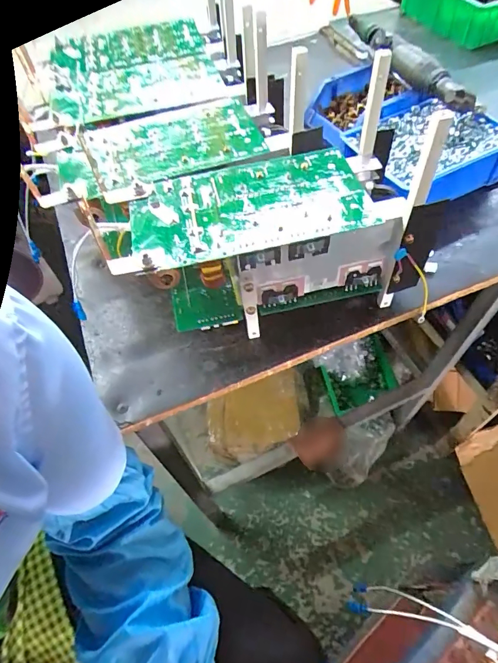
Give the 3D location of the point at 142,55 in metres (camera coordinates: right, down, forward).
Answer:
(-0.152, -0.394, 0.582)

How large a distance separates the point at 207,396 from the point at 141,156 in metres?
0.270

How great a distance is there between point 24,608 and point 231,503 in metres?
0.697

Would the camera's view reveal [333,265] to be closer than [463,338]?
Yes

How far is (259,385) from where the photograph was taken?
1.023 meters

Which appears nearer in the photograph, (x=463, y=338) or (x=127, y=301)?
(x=127, y=301)

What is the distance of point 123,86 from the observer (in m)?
0.529

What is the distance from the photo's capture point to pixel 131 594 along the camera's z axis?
1.208 ft

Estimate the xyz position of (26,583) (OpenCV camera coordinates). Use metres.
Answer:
(-0.228, 0.259, 0.419)

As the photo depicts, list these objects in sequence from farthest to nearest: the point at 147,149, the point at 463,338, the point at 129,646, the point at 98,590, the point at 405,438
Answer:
the point at 405,438, the point at 463,338, the point at 147,149, the point at 98,590, the point at 129,646

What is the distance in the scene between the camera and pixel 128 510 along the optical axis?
1.275 ft

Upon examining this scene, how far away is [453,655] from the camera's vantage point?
1.500ft

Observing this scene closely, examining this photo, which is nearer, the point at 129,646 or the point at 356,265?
the point at 129,646

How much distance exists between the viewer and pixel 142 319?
19.23 inches

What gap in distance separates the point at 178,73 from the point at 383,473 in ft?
3.349

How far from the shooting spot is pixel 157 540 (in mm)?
401

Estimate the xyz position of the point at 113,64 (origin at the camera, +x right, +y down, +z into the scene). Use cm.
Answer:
(-18.7, -36.6, 56.0)

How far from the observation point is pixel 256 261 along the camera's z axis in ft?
1.217

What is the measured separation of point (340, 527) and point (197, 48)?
105.1 centimetres

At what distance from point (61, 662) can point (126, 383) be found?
282mm

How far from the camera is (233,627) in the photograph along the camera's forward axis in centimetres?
39.4

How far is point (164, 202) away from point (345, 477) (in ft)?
2.886

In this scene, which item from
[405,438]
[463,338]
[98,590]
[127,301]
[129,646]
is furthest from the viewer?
[405,438]
